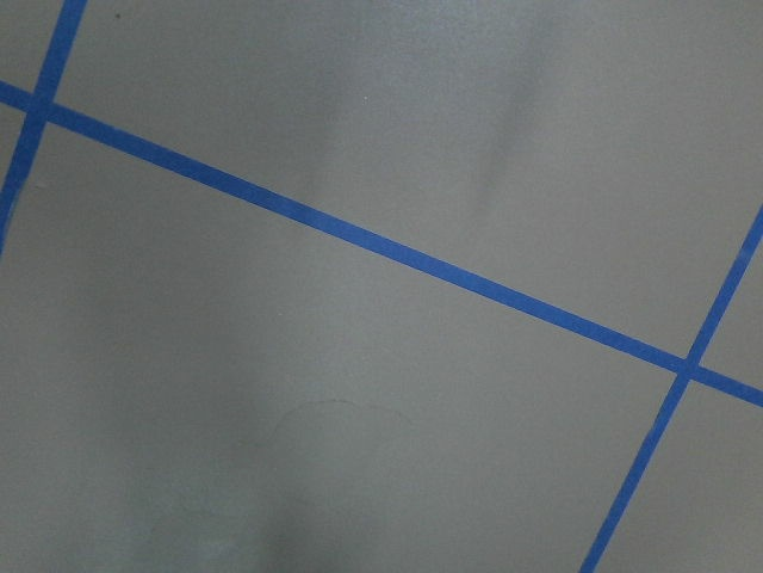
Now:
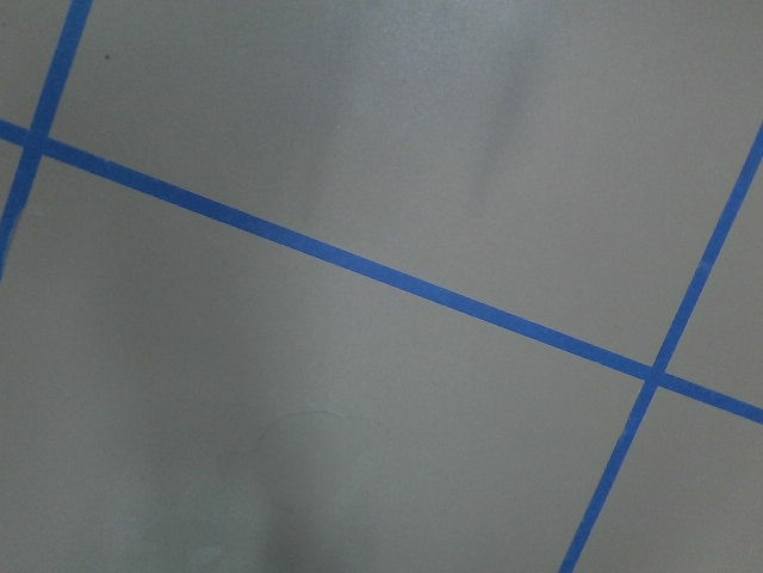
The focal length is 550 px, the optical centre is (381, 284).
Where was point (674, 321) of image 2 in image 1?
[710, 312]
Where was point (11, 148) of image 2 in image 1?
[13, 113]
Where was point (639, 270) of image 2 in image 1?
[676, 257]
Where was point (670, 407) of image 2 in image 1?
[702, 401]
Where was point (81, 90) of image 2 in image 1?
[89, 51]
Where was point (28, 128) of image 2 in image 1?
[31, 91]
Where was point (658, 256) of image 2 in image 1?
[697, 243]
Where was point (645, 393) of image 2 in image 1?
[677, 386]
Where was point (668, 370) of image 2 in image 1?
[701, 363]
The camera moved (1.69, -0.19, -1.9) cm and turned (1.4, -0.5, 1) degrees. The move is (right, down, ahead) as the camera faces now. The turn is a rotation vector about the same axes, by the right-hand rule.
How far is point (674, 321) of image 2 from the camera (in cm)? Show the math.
In image 1: (710, 312)
Lens distortion: small
Without the rotation = (710, 312) rotated by (-1.4, 0.5, -1) degrees = (718, 320)
Parallax in x = 718 - 674 = 44 px
Pixels from centre = 718 - 381 = 337 px
Depth = (focal length * move right - pixels from centre * move ahead) / parallax = (550 * 1.69 - 337 * (-1.9)) / 44 = (929.5 - (-640.3)) / 44 = 1569.8 / 44 = 35.7 cm
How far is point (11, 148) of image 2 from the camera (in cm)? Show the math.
In image 1: (13, 113)
Lens distortion: small
Without the rotation = (13, 113) rotated by (-1.4, 0.5, -1) degrees = (20, 135)
Parallax in y = 135 - 148 = -13 px
Pixels from centre = 135 - 284 = -149 px
Depth = (focal length * move down - pixels from centre * move ahead) / parallax = (550 * (-0.19) - (-149) * (-1.9)) / (-13) = (-104.5 - 283.1) / (-13) = -387.6 / (-13) = 29.8 cm
